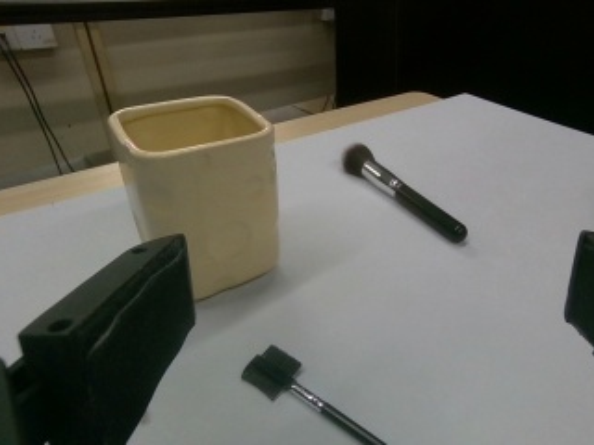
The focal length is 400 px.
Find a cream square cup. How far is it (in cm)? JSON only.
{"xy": [188, 160], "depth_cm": 20.6}
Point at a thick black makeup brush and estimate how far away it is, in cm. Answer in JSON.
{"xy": [361, 164], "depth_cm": 40.5}
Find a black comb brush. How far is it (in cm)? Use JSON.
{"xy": [271, 368], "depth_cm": 22.4}
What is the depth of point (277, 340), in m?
0.243
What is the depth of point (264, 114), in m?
1.806
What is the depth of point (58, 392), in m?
0.058
